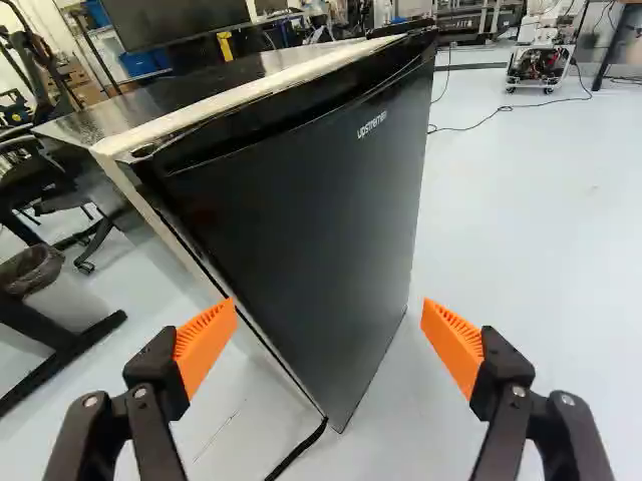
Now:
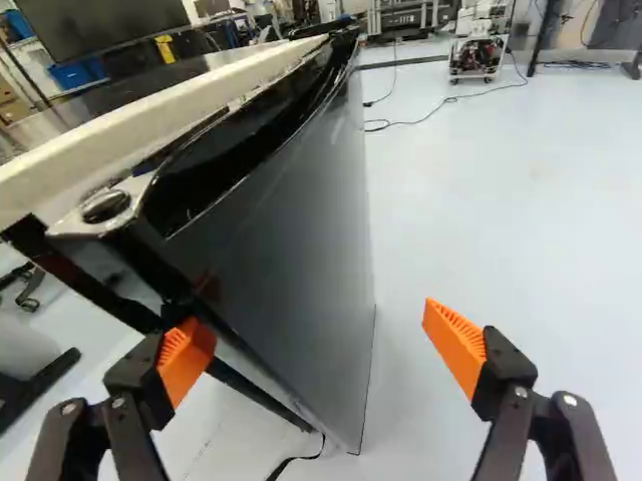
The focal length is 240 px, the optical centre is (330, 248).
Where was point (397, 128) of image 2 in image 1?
[444, 134]
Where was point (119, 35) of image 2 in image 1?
[186, 29]
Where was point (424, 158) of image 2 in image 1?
[471, 167]
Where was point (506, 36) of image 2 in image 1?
[571, 47]
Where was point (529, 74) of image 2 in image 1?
[594, 88]
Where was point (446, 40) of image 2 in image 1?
[506, 47]
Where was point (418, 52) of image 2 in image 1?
[474, 58]
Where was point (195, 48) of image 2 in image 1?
[252, 45]
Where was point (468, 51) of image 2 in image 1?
[529, 60]
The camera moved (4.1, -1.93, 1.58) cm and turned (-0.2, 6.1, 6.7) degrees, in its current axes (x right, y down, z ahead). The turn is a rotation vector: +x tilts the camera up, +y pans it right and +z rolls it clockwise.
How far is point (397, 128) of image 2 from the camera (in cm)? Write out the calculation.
In image 1: (444, 134)
Lens distortion: small
With the camera's turn undone = (444, 134) rotated by (0.2, -6.1, -6.7) degrees = (401, 127)
Shift in x = 401 - 397 = 4 px, too small to triangulate
Depth ~ 204.0 cm
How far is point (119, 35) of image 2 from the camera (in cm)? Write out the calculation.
In image 1: (186, 29)
Lens distortion: too large to triangulate
Depth ~ 249.4 cm
